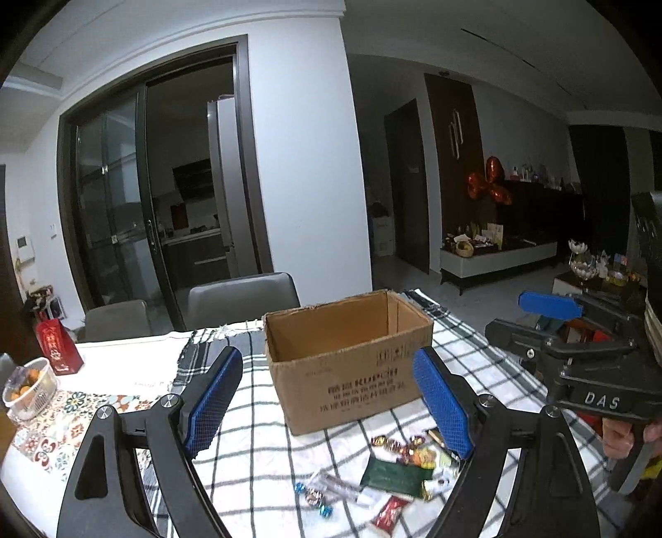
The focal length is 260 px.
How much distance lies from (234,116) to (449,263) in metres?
2.252

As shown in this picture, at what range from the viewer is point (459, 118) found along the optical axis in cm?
197.7

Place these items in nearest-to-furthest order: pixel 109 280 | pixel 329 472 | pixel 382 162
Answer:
pixel 329 472 < pixel 109 280 < pixel 382 162

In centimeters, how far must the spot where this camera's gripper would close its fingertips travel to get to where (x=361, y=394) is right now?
24.7

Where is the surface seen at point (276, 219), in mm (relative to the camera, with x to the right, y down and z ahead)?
(-291, -345, 1381)

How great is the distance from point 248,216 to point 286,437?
1304 millimetres

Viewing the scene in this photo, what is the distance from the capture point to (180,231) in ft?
10.946

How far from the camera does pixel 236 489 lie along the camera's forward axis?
24.5 centimetres

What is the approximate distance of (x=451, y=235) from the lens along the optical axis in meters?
2.381

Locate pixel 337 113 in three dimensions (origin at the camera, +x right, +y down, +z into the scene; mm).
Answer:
(54, -968, 1234)

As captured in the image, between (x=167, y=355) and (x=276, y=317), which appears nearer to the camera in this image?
(x=276, y=317)

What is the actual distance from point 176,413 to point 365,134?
386.6 centimetres

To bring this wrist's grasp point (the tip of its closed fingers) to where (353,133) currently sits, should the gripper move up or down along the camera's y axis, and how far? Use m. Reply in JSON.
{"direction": "up", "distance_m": 0.892}

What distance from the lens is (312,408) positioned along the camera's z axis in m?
0.323

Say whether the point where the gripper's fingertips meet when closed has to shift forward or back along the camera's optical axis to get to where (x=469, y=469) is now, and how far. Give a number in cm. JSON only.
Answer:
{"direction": "back", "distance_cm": 8.5}

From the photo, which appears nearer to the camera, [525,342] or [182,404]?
[182,404]

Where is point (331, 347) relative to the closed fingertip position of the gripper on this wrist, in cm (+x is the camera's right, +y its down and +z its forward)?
(0.6, 8.9, 33.5)

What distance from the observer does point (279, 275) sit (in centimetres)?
79.7

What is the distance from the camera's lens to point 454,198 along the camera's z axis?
231.2cm

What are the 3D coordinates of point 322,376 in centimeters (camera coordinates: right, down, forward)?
(-0.7, 12.0, 30.7)

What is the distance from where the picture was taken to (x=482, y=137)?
84.14 inches

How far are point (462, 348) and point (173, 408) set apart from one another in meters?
0.548

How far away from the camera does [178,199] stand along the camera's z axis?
3.187m

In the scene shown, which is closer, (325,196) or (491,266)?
(325,196)

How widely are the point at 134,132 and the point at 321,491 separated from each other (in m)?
1.945

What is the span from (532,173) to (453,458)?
3637 mm

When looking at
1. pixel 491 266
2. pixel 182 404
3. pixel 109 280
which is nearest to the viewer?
pixel 182 404
